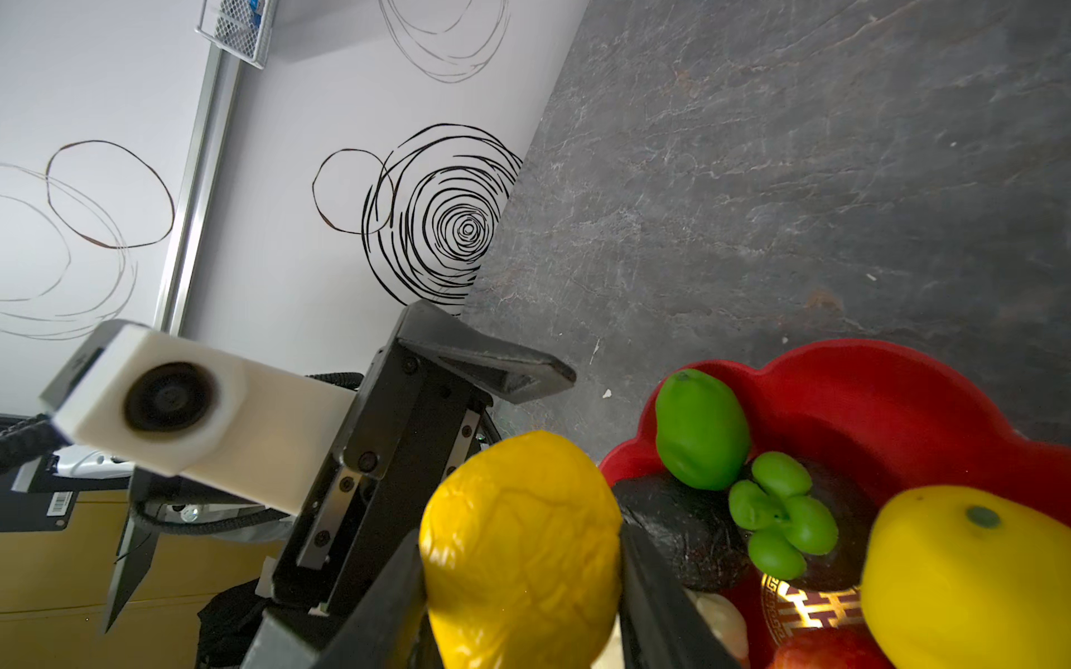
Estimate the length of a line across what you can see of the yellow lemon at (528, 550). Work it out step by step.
Actual size ≈ 4.3 cm
Opposite edges: (420, 550), (619, 550)
Apparent size = 619 − 420 = 199 px
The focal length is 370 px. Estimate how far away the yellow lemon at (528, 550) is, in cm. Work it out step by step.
Depth = focal length × actual size / apparent size = 370 × 4.3 / 199 = 8.0 cm
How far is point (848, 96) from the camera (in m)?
0.243
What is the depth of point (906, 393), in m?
0.161
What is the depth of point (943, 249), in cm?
19.1
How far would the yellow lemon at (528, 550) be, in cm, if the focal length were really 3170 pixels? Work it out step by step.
Depth = focal length × actual size / apparent size = 3170 × 4.3 / 199 = 68.5 cm
